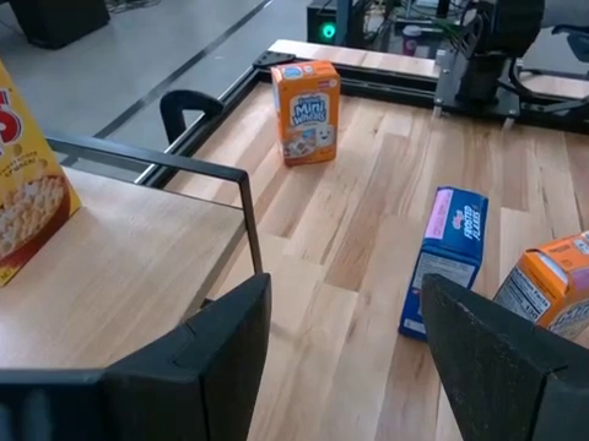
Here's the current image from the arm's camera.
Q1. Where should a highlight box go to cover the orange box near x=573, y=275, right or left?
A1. Right

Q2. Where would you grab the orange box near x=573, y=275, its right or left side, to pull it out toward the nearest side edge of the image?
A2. Right

